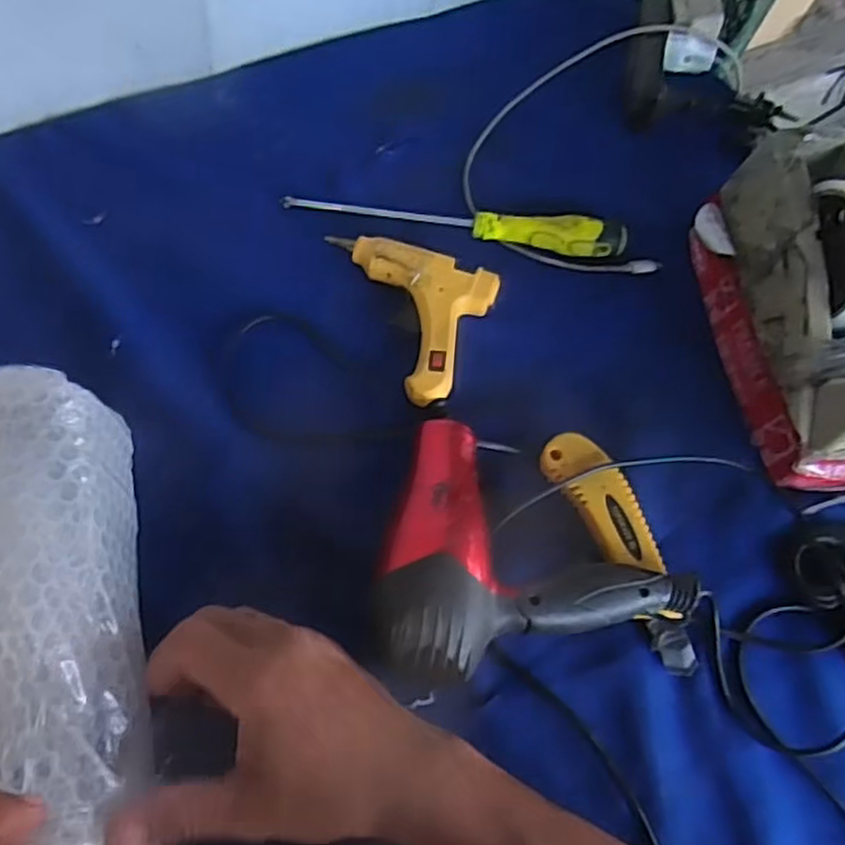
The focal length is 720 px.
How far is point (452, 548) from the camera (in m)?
0.371
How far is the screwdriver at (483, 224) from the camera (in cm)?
52.9
